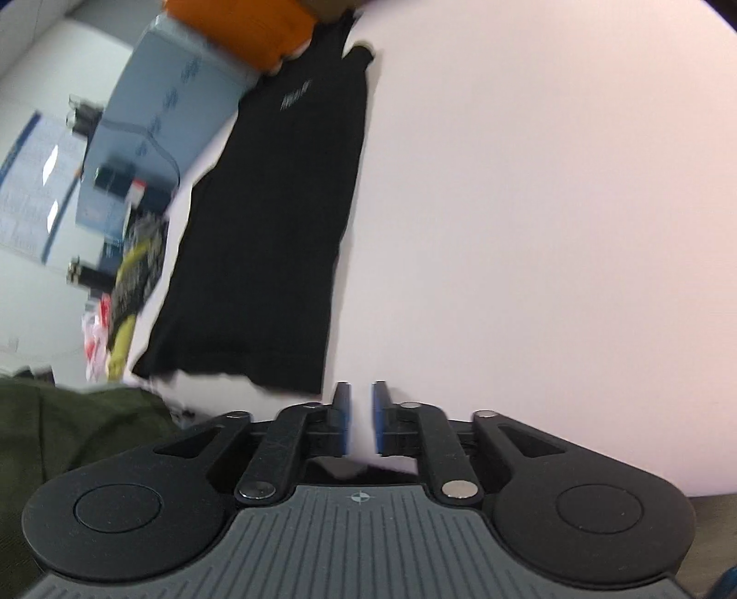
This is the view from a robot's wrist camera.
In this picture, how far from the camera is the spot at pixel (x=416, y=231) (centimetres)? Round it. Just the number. 21
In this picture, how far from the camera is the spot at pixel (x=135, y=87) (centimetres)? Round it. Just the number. 51
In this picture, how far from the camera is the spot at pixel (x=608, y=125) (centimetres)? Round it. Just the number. 14
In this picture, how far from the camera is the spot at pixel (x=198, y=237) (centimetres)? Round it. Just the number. 48
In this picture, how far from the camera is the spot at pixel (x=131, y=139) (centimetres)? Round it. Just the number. 64
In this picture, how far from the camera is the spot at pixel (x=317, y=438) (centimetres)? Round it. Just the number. 9
